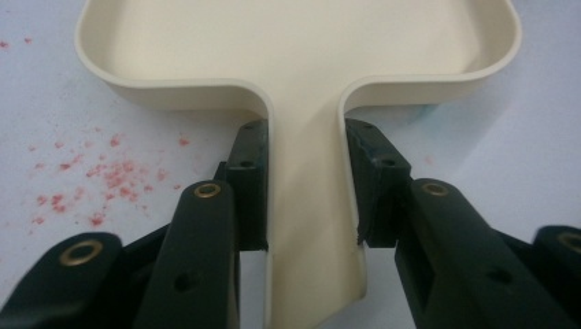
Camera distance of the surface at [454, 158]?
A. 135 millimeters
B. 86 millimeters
A.
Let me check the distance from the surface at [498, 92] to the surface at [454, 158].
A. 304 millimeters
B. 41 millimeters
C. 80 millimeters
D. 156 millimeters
B.
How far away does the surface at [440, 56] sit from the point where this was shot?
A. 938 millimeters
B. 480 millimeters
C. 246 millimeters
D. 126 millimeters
D.
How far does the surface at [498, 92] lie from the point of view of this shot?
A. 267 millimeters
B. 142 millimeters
B.
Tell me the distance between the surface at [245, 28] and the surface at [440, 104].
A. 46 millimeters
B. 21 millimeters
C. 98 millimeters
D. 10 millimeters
C.
